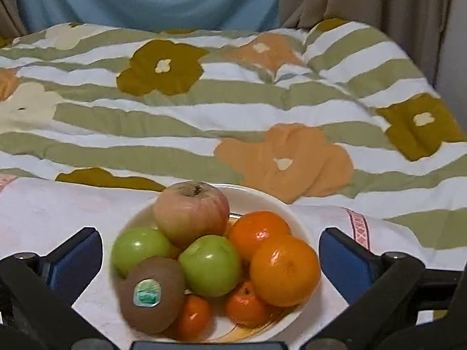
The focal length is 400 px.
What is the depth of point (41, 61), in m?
1.232
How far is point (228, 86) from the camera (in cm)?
95.0
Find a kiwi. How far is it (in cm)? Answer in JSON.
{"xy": [151, 294], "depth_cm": 28.3}
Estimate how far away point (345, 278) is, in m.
0.111
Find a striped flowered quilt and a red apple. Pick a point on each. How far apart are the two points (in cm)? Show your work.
Striped flowered quilt: pixel (175, 110), depth ≈ 94.7 cm
Red apple: pixel (192, 214), depth ≈ 36.2 cm
Gap across the image ≈ 15.3 cm
Depth gap = 94.7 - 36.2 = 58.5 cm
Straight-line distance = √(gap across the image² + depth gap²) = √(15.3² + 58.5²) = 60.5 cm
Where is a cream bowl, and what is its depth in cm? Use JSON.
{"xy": [287, 322], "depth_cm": 29.4}
